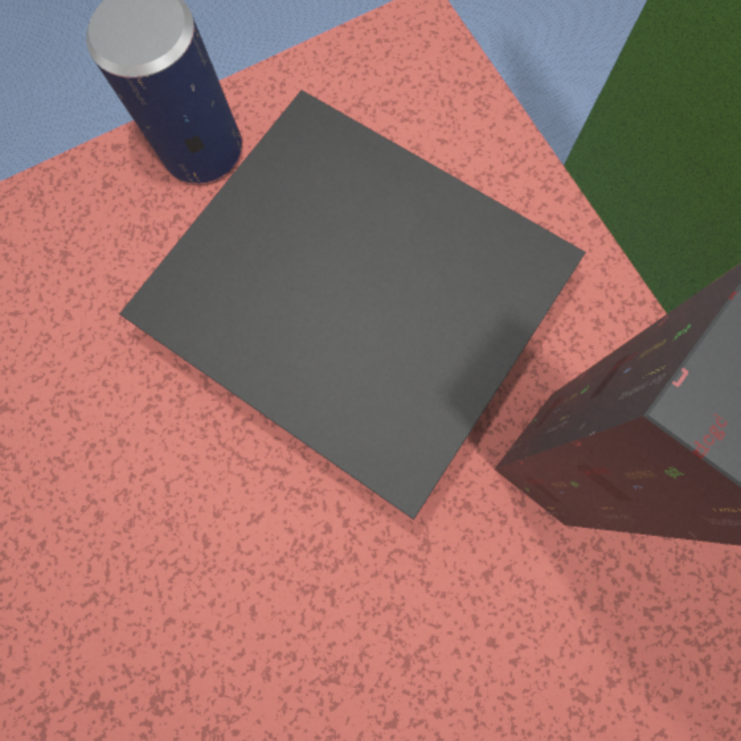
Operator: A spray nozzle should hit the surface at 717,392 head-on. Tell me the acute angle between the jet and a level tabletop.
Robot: 90°
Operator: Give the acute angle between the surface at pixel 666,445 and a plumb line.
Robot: 0°
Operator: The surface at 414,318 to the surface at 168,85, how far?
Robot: 21 centimetres
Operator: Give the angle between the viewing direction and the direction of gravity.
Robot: 14°
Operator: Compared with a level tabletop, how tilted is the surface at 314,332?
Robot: 0°
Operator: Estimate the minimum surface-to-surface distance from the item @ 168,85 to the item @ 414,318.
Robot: 2 centimetres
